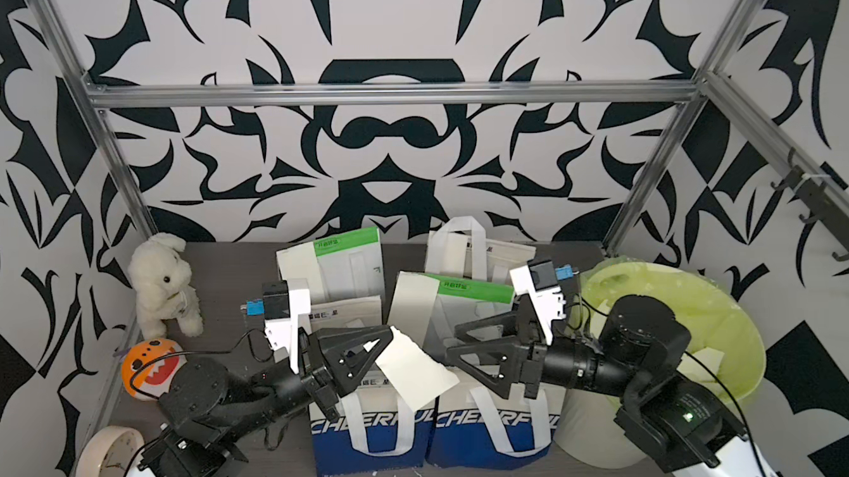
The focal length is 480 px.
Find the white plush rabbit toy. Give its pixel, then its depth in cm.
(162, 275), 92.8 cm
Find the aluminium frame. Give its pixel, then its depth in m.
(90, 94), 0.944 m
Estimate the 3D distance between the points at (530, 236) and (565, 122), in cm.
32.4
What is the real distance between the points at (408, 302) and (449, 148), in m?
0.44
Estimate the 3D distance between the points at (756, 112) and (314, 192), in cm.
86.8
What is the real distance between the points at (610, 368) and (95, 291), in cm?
96.8
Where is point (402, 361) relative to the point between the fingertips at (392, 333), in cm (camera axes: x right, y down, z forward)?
1.2, 3.2, 0.9
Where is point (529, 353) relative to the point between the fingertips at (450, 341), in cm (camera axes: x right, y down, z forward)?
7.4, 0.7, -5.8
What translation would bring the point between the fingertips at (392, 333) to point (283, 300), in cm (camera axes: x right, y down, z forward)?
-10.8, -3.7, -5.9
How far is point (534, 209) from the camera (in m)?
1.22
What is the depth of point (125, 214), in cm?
115.6
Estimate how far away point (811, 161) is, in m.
0.73
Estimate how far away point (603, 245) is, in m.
1.28
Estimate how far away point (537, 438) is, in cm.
75.5
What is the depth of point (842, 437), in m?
0.67
